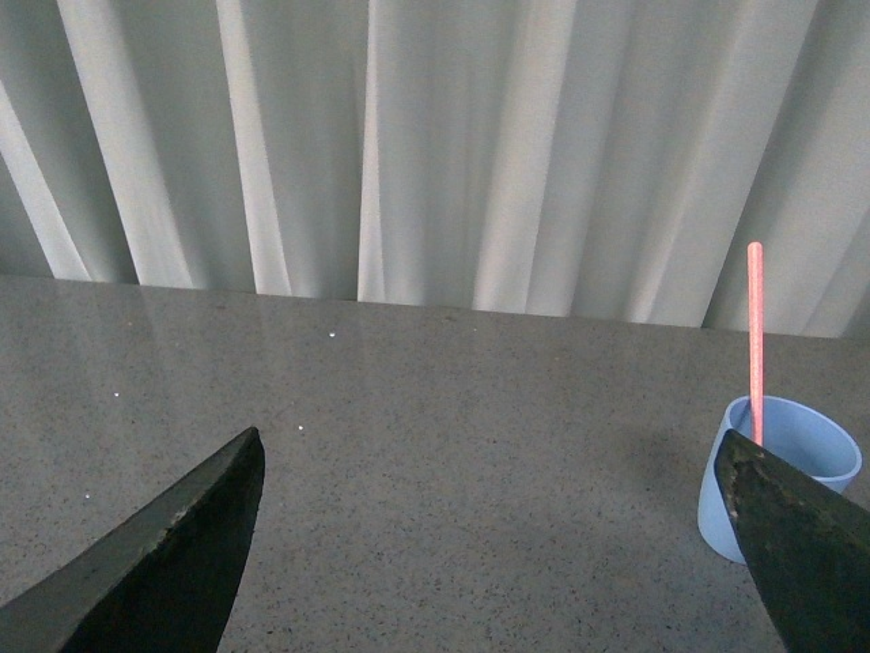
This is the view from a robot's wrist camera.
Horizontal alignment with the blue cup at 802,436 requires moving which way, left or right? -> Right!
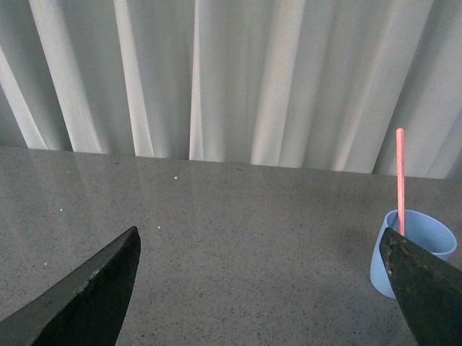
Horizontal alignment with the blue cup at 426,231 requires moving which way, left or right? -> Right!
